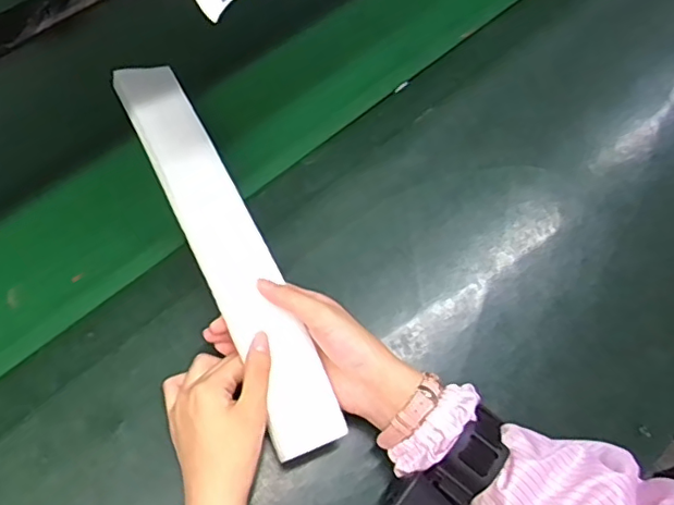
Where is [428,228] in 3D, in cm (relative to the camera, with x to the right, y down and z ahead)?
(8.2, -2.2, 55.4)

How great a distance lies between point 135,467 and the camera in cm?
44.9

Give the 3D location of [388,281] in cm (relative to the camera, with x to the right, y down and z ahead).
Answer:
(4.4, 2.5, 52.8)

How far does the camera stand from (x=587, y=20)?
26.95 inches

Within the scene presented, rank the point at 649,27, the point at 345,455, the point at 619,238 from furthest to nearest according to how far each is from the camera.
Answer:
the point at 649,27 → the point at 619,238 → the point at 345,455

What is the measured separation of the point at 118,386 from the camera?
18.70 inches

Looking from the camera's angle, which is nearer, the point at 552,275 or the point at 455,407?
the point at 455,407

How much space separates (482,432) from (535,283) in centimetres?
16.5

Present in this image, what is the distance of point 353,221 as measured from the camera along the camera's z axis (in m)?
0.55

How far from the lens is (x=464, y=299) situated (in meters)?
0.52

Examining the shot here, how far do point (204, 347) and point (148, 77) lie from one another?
10.31 inches

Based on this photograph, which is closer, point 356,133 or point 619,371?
point 619,371

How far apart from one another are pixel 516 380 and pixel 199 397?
9.78 inches

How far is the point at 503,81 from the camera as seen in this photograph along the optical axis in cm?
65.3

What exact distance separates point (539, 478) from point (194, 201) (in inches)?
12.92

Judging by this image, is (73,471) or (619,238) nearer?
(73,471)

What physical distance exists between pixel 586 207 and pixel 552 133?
8.9 centimetres

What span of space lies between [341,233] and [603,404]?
0.26m

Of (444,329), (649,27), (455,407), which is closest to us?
(455,407)

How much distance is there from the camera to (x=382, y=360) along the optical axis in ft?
1.42

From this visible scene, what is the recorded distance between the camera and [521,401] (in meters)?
0.48

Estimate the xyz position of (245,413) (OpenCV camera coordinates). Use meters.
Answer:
(-0.061, 0.107, 0.411)

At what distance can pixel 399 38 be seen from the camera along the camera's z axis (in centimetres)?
69.8
